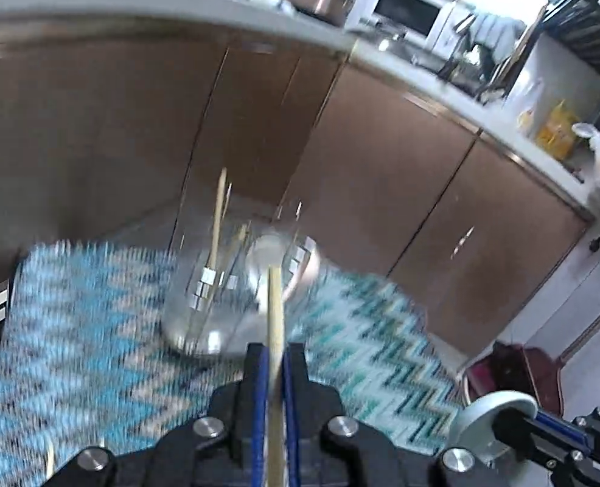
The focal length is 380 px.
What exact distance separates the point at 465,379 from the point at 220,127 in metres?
0.805

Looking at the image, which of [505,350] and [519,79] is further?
[519,79]

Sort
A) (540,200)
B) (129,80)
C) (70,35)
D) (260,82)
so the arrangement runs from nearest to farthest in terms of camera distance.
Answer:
(70,35) → (129,80) → (260,82) → (540,200)

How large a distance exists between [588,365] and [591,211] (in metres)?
0.456

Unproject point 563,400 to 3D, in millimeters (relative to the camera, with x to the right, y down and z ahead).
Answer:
(640, 365, 674)

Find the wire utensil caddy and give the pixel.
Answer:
[233, 297]

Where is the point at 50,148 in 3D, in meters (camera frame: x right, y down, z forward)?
(-0.275, -0.109, 0.339)

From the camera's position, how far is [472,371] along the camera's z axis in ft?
2.764

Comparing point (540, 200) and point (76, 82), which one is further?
point (540, 200)

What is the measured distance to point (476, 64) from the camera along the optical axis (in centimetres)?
124.1

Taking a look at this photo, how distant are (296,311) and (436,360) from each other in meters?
0.283

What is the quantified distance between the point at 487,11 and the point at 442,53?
309 mm

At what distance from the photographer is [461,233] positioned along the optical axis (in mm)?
1078

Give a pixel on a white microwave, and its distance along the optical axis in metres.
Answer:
[409, 8], 1.291 metres

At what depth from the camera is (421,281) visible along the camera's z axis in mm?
1194

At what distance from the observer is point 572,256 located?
91.4 centimetres

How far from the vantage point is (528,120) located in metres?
1.236

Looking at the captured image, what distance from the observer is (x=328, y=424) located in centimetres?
7.8

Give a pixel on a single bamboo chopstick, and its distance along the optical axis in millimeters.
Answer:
(275, 333), 126 millimeters

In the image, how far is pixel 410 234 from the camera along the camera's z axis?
1.149 meters
